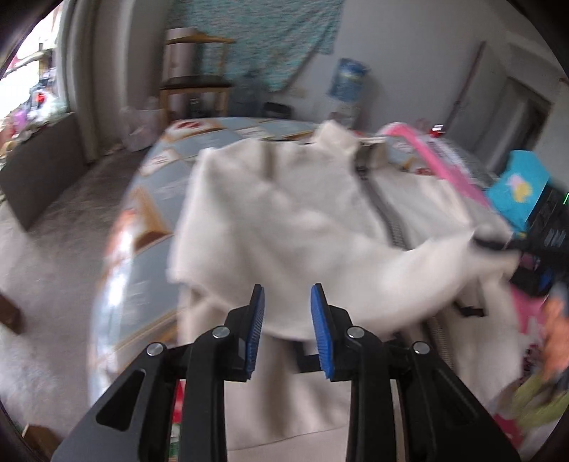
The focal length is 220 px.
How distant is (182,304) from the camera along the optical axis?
15.6 cm

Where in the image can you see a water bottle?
(348,78)

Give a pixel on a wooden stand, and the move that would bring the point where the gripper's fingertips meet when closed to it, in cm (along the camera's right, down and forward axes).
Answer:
(195,85), offset (-47.0, -84.6, 74.4)

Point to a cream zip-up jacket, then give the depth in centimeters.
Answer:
(284, 220), 23.9 centimeters

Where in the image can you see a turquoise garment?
(519, 184)

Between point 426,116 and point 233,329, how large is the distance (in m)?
2.576

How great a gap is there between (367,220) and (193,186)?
0.761 ft

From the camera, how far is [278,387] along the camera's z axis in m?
0.133

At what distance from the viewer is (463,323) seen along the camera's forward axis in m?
0.190

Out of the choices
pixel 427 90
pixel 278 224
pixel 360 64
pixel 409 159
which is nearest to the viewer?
pixel 278 224

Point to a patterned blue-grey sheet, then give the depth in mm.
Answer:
(153, 199), 233 mm

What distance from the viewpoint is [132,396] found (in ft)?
0.141

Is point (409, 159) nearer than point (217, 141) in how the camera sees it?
No

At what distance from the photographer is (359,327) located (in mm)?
79

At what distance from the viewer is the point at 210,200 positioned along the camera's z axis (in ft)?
0.704

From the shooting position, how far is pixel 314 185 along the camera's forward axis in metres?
0.315

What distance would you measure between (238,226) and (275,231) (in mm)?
43

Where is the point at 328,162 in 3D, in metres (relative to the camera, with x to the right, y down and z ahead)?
(0.080, -0.139, 0.373)

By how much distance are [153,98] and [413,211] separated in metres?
1.681

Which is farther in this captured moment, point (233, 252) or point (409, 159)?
point (409, 159)

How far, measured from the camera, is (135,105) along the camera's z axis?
39.19 inches

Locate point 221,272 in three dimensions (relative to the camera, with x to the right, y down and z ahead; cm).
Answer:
(-4.9, 2.6, 16.3)

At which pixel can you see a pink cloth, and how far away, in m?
[437,165], 0.522 m
